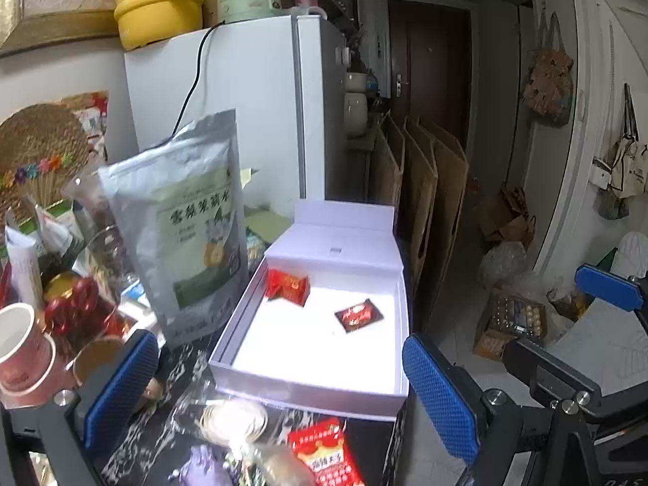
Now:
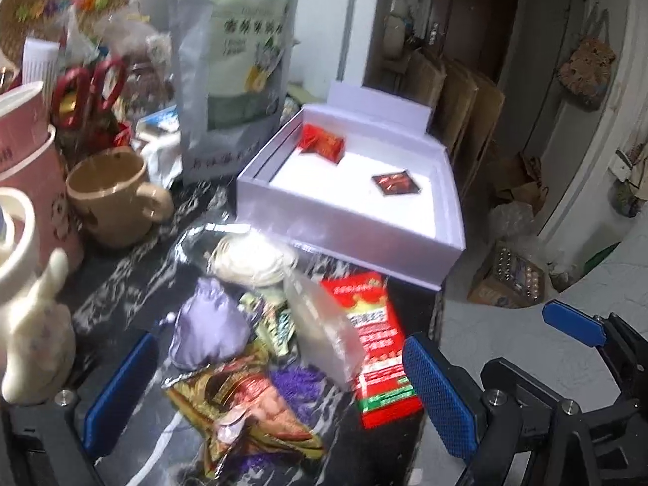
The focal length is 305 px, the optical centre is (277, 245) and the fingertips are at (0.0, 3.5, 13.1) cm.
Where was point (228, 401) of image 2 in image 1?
out of view
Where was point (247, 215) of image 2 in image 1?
[224, 385]
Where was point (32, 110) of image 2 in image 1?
[34, 340]
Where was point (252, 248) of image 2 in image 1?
[229, 416]
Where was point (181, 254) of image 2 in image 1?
[176, 425]
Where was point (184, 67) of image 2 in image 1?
[145, 266]
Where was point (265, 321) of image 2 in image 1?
[242, 477]
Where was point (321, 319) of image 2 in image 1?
[279, 480]
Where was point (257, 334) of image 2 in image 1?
[240, 484]
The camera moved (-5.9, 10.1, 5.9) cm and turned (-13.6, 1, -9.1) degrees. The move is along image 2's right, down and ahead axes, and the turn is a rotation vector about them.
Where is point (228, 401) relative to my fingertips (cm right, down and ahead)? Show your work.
In image 1: out of view, so can't triangulate
Depth ≈ 15.7 cm
Right of the camera ≈ -2.8 cm
Down from the camera ≈ 8.9 cm
From the fingertips = (right, down, depth) - fingertips = (-2.8, 8.9, 15.7) - (0.0, 3.5, 13.1) = (-2.8, 5.4, 2.6) cm
Between the fingers? no
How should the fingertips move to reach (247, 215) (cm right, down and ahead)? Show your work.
In image 1: (224, 385)
Lens distortion: too large to triangulate
Depth ≈ 30.0 cm
Right of the camera = (x - centre x) * depth / focal length = (247 - 277) * 30.0 / 305 = -3.0 cm
Down from the camera = (y - centre y) * depth / focal length = (215 - 245) * 30.0 / 305 = -3.0 cm
From the fingertips = (right, down, depth) - fingertips = (-3.0, -3.0, 30.0) - (0.0, 3.5, 13.1) = (-3.0, -6.5, 16.9) cm
Between the fingers? no
